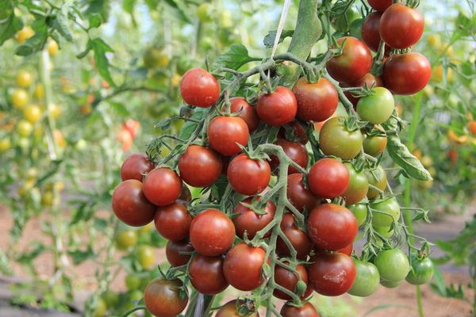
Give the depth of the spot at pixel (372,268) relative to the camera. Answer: 554mm
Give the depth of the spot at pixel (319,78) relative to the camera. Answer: 519mm
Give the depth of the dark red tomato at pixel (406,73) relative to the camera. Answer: 548mm
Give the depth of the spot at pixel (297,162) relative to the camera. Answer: 529mm
